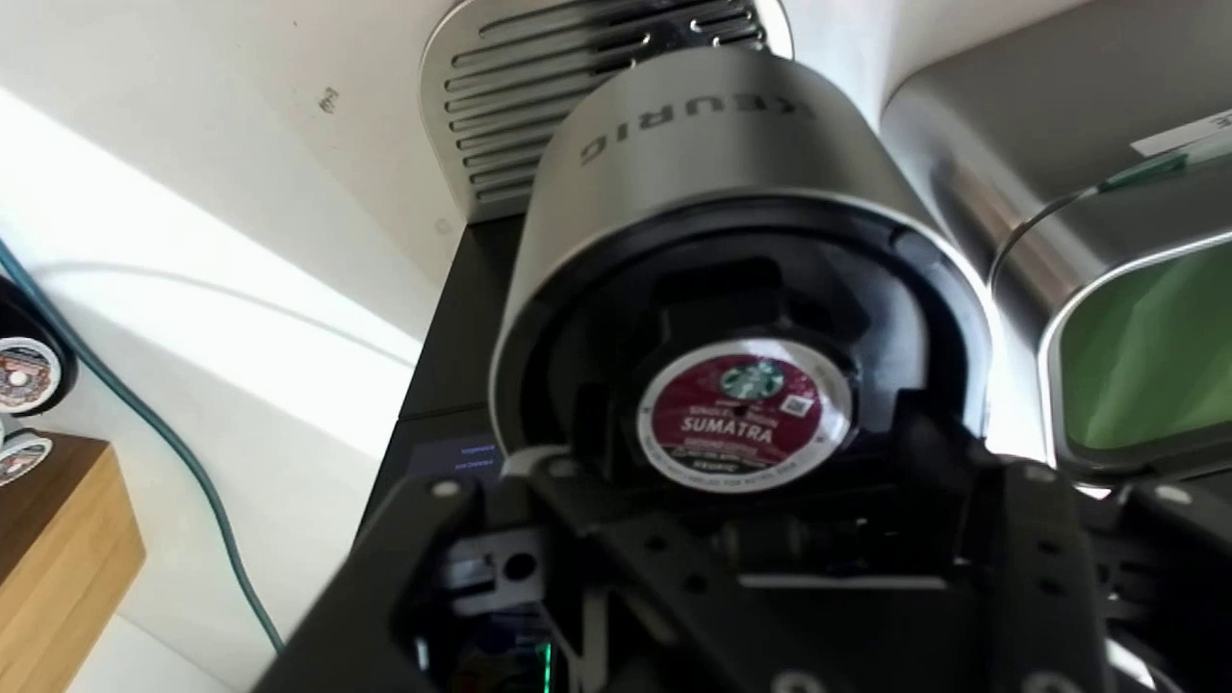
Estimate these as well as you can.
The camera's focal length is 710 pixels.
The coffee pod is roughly 0.051 metres across.
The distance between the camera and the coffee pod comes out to 0.173 metres.
